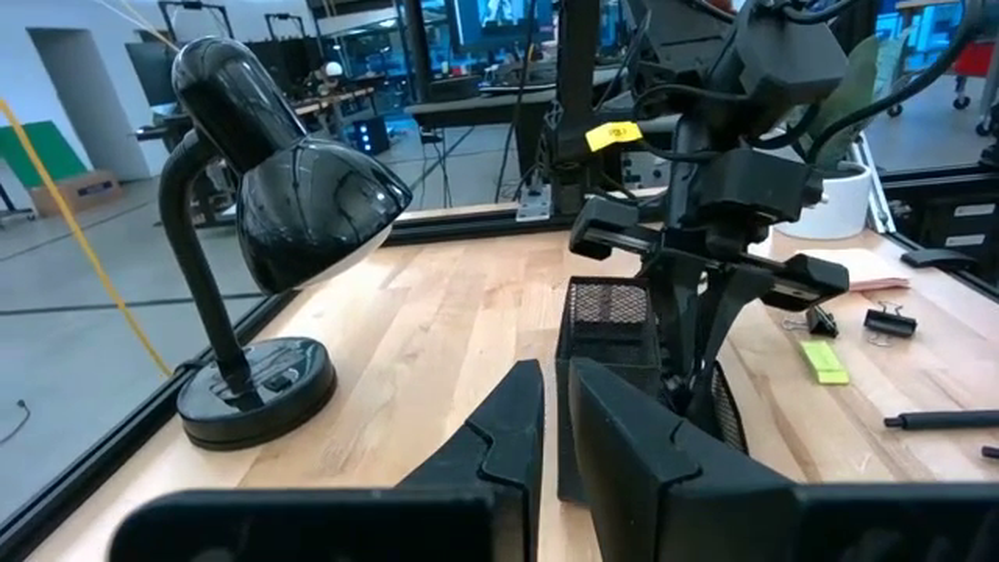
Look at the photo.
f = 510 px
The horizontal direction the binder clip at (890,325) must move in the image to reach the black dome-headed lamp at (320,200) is left.
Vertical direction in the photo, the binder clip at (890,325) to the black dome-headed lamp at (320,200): up.
